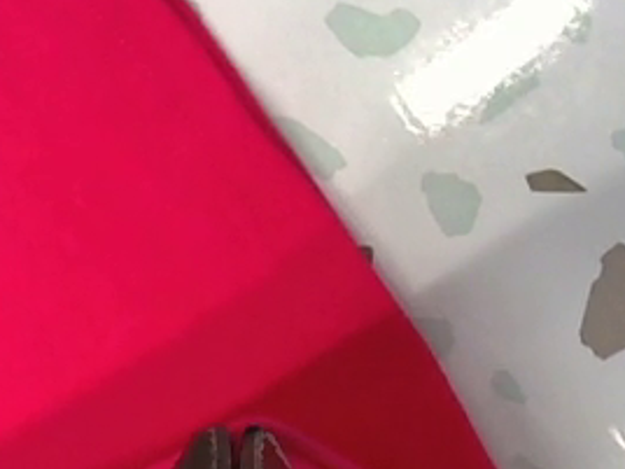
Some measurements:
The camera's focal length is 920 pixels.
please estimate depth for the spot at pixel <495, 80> Around 18.2 cm
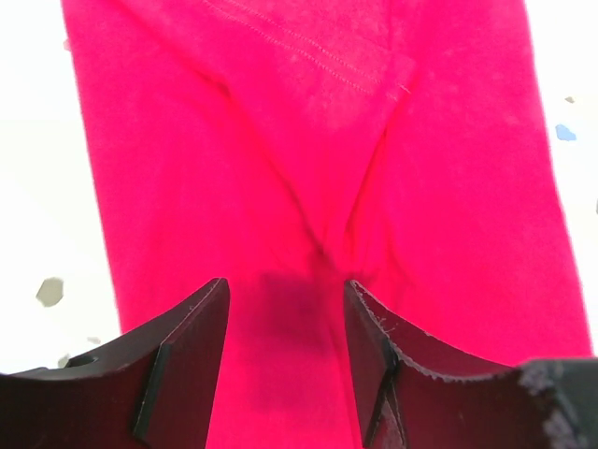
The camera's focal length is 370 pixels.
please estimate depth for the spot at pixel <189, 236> Around 18.6 cm
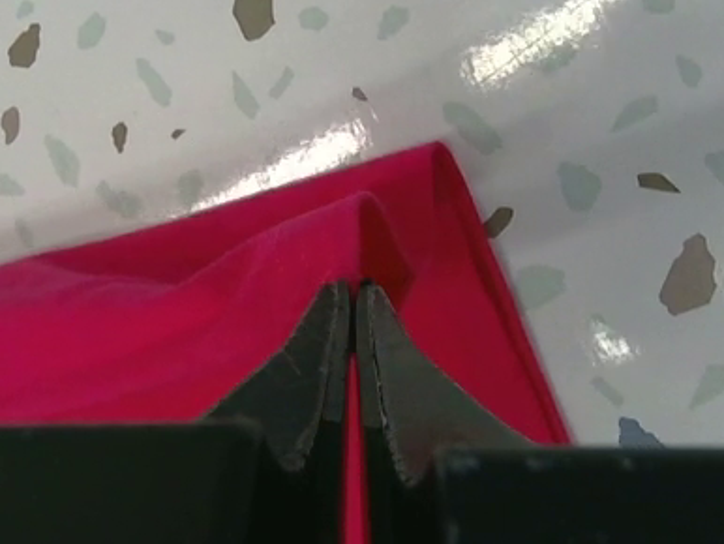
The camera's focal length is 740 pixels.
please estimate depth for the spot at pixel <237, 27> Around 22.0 cm
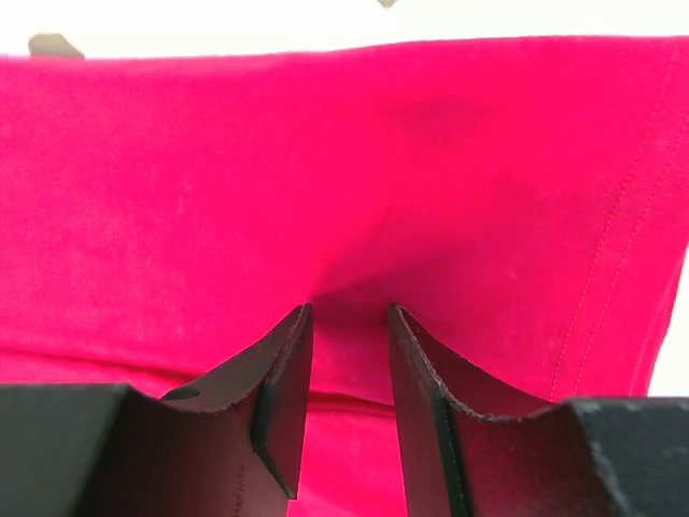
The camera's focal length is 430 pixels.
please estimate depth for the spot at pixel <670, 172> Around 11.8 cm
